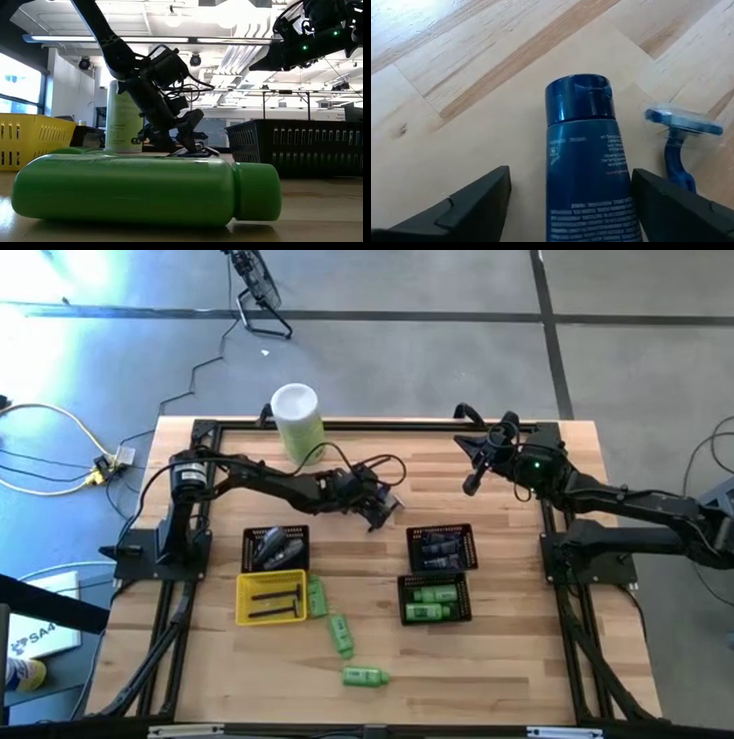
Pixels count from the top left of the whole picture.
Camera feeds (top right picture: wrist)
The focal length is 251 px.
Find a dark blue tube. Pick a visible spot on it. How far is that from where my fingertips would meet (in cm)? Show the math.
Where the fingertips would meet: pixel (571, 183), depth: about 11.0 cm
Dark blue tube: pixel (589, 200), depth: about 8.5 cm
Forward = object depth - fingertip depth = 8.5 - 11.0 = -2.5 cm
Right of the fingertips: about 0.4 cm
Down from the fingertips: about 0.2 cm
Straight-line distance = sqrt(forward^2 + right^2 + down^2) = sqrt((-2.5)^2 + 0.4^2 + 0.2^2) = 2.5 cm
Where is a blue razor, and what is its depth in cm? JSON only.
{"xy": [679, 138], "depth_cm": 11.5}
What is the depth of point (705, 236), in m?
0.063
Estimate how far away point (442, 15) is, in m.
0.129
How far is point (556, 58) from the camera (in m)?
0.131
